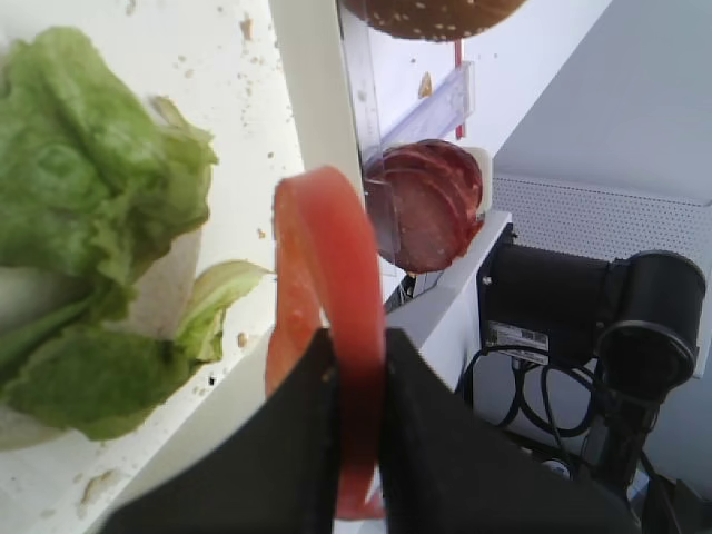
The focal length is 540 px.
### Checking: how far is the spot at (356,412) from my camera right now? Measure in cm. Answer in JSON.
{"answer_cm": 10.2}

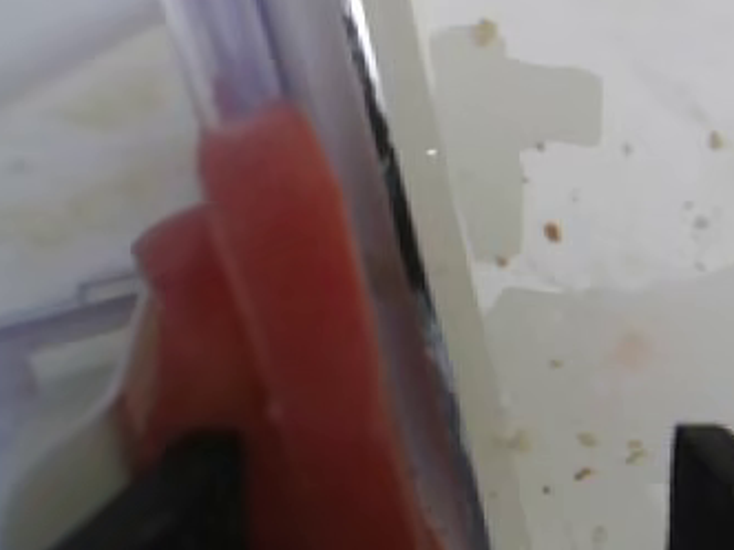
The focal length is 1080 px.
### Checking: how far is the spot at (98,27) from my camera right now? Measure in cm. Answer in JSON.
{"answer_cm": 15.1}

